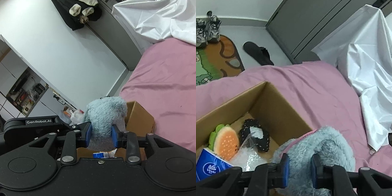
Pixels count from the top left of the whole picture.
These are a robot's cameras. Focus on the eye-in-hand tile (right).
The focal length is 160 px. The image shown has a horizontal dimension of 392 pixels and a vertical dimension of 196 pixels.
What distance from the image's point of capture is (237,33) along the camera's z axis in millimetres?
1185

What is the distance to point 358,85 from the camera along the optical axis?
64.6 centimetres

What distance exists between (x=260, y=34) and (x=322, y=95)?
3.666ft

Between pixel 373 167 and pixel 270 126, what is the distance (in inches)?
14.07

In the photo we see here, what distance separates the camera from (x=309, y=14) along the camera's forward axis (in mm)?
1206

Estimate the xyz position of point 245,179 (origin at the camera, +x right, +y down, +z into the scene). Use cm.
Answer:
(-2.9, 4.7, 8.4)

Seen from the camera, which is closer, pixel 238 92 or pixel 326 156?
pixel 326 156

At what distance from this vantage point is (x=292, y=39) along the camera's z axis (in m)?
1.351

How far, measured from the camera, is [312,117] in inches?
15.44

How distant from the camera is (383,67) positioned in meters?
0.766

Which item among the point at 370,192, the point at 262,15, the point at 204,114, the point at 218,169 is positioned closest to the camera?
the point at 370,192

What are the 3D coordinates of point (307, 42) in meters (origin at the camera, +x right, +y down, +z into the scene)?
(0.104, -0.449, 1.272)

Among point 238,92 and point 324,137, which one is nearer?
point 324,137

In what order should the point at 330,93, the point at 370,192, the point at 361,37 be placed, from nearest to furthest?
1. the point at 370,192
2. the point at 330,93
3. the point at 361,37

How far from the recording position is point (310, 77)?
492 mm

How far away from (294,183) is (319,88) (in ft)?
1.267

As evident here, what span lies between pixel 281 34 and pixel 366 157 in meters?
1.278

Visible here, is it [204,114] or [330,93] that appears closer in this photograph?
[204,114]

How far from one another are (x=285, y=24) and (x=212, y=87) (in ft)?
4.138

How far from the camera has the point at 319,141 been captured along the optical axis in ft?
0.463

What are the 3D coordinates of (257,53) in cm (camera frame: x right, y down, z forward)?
(-25.7, -31.8, 110.4)

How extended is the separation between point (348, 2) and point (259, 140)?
3.797ft

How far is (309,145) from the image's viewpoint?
13.7cm
